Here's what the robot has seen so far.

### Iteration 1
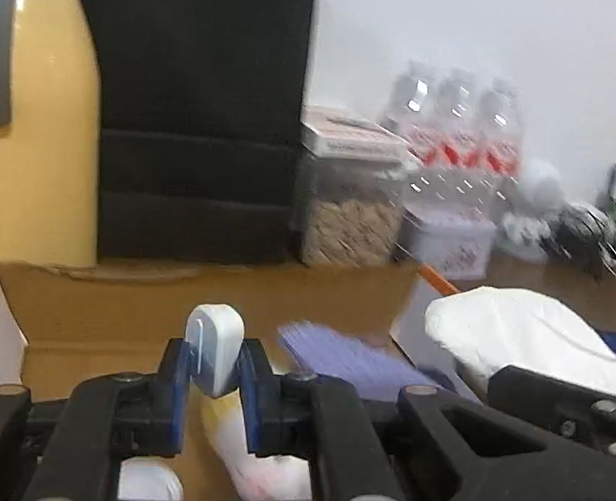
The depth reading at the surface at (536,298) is 22.0 centimetres.
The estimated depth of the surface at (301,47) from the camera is 48.1 centimetres.
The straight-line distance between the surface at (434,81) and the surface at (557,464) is 63.9 centimetres.
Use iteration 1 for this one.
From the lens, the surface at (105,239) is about 51.1 centimetres away.

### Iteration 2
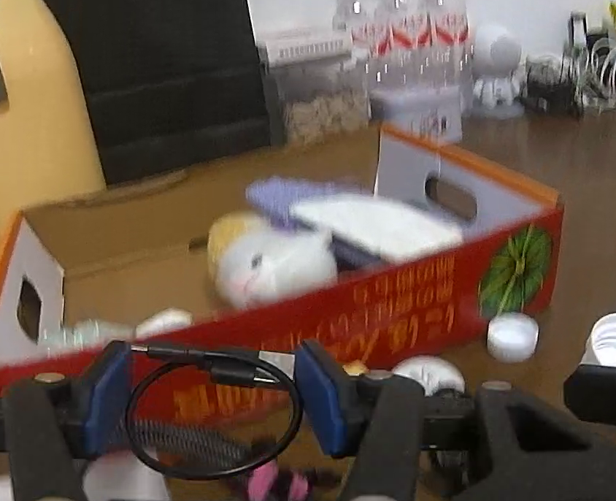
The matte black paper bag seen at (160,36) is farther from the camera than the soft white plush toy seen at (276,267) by 25.1 centimetres.

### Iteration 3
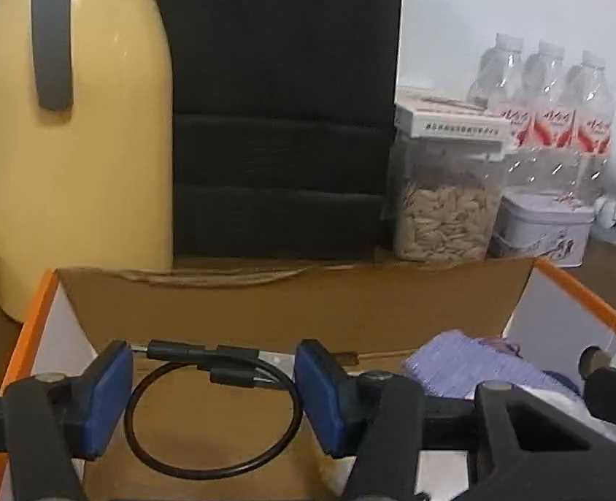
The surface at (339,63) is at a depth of 44.3 centimetres.
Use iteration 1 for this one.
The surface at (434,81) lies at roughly 64.8 centimetres from the camera.
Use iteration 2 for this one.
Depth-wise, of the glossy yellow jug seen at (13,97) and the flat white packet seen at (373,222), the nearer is the flat white packet.
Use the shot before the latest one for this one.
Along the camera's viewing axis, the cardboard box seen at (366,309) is 26.1 centimetres out.
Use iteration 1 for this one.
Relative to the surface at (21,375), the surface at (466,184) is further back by 34.5 centimetres.
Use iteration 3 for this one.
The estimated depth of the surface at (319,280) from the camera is 32.8 centimetres.
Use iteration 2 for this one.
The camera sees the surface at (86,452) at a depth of 9.2 centimetres.
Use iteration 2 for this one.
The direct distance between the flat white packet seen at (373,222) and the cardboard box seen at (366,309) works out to 7.4 centimetres.
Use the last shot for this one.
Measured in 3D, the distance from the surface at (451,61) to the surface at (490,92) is 5.5 centimetres.
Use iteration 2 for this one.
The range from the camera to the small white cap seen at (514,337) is 28.9 centimetres.
